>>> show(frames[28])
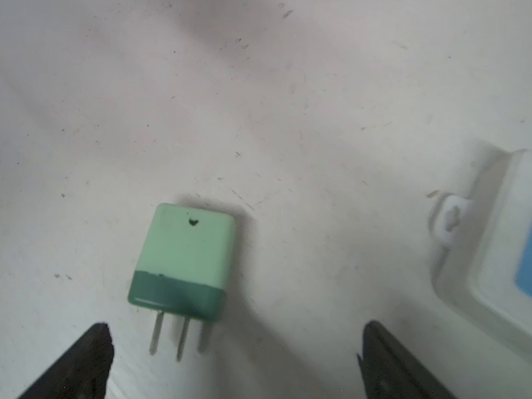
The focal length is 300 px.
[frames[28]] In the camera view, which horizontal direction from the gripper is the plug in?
left
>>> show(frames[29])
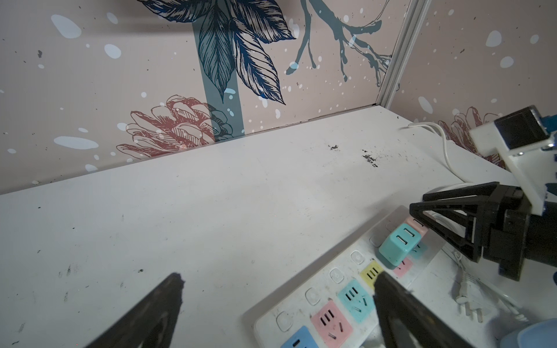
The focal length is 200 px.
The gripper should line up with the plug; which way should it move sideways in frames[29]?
right
